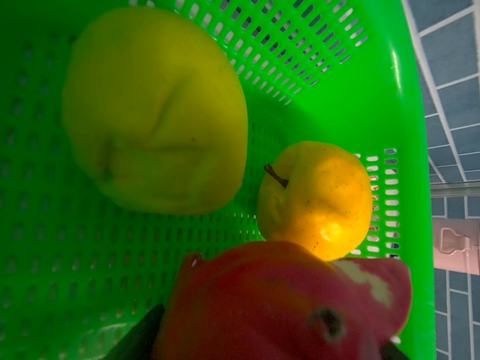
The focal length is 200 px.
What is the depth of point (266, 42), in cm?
12.2
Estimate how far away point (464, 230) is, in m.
0.347
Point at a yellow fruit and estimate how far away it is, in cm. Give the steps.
Pixel: (316, 214)
Edge pixels: (261, 184), (371, 214)
Size in pixels = √((371 - 261)² + (214 - 184)²) = 114 px
Actual size ≈ 7.0 cm
Depth = focal length × actual size / size in pixels = 200 × 7.0 / 114 = 12.3 cm
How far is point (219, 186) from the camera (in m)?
0.080
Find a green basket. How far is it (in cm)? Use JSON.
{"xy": [74, 263], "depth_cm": 9.2}
